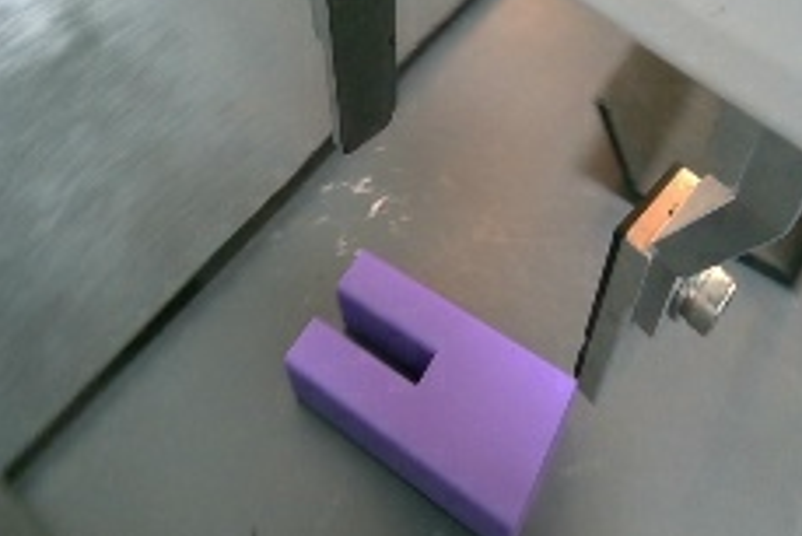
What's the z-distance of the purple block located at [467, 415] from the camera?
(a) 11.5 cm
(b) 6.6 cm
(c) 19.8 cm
(c)
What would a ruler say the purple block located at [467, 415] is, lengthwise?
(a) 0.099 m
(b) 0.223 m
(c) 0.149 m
(a)
